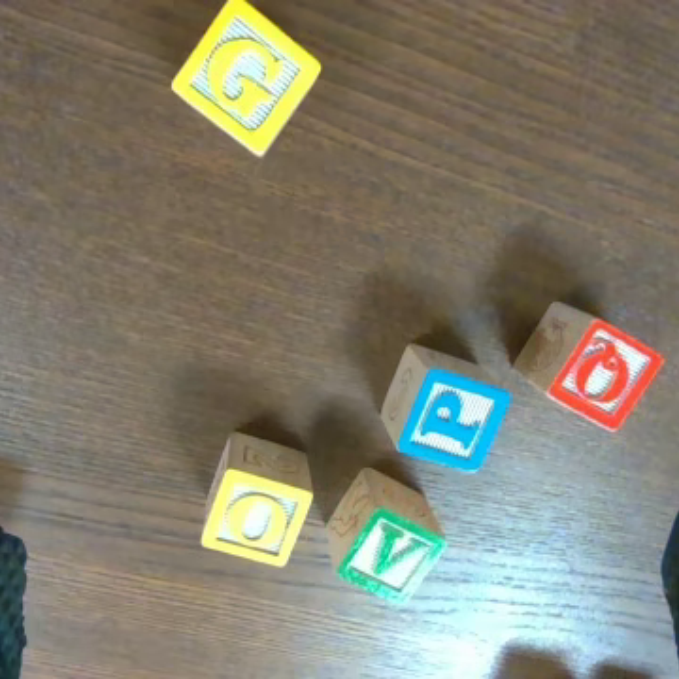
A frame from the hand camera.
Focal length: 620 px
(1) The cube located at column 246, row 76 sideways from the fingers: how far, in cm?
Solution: 2 cm to the left
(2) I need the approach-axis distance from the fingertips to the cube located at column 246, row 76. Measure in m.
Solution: ~0.11 m
